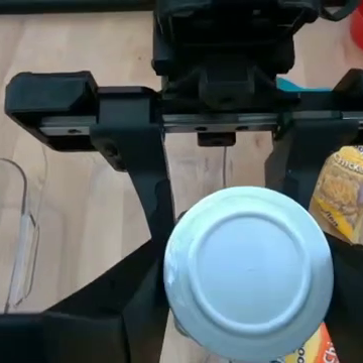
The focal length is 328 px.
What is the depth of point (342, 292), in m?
0.08
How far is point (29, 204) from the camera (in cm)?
37.7
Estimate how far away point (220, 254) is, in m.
0.08
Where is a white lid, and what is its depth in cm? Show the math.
Pixel: (247, 264)
Opposite edges: (164, 274), (333, 274)
Size in the image = 333 − 164 = 169 px
Actual size ≈ 4.4 cm
Depth = focal length × actual size / size in the image = 328 × 4.4 / 169 = 8.5 cm
